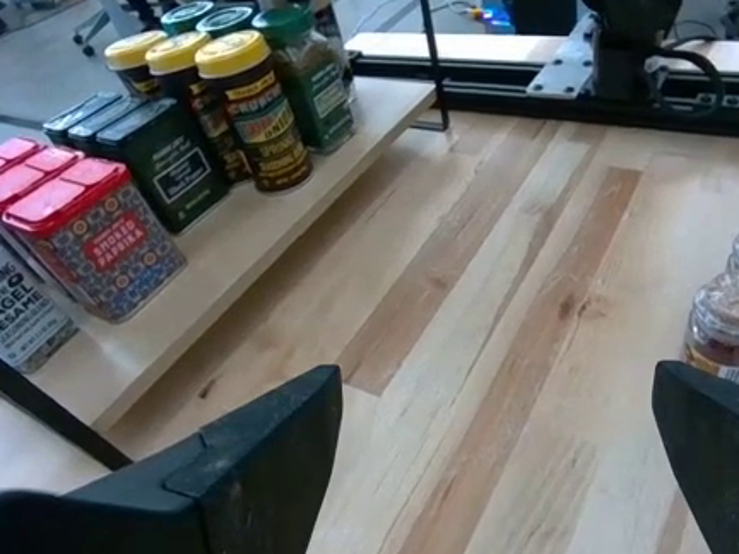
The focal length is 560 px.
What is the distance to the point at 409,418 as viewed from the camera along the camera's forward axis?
0.32 metres

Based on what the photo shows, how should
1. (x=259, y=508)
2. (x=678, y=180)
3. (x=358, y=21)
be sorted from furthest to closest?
(x=358, y=21) → (x=678, y=180) → (x=259, y=508)

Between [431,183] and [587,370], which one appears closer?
[587,370]

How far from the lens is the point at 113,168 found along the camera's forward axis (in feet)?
1.18

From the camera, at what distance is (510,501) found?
267 mm

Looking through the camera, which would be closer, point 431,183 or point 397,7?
point 431,183

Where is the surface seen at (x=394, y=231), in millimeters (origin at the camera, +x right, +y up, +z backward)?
(21, 36, -451)

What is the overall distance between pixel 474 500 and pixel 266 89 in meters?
0.30

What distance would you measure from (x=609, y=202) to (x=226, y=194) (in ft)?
0.99

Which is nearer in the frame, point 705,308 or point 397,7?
point 705,308

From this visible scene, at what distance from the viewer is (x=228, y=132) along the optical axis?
1.421 ft

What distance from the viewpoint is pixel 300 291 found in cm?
42.7

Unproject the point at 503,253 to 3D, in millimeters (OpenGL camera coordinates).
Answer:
(98, 17, -397)

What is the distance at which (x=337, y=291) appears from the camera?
416 millimetres

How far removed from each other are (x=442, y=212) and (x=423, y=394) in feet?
0.57

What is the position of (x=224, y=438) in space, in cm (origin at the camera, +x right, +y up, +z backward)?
(-1.9, -2.2, -7.6)

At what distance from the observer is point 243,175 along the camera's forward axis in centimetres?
46.1

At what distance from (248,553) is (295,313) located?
34.2cm

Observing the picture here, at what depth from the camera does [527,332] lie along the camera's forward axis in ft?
1.11

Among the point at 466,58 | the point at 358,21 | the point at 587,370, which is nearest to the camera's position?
the point at 587,370

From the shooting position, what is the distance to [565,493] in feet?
0.86

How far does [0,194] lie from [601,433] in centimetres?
38.3

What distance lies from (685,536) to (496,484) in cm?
9.0
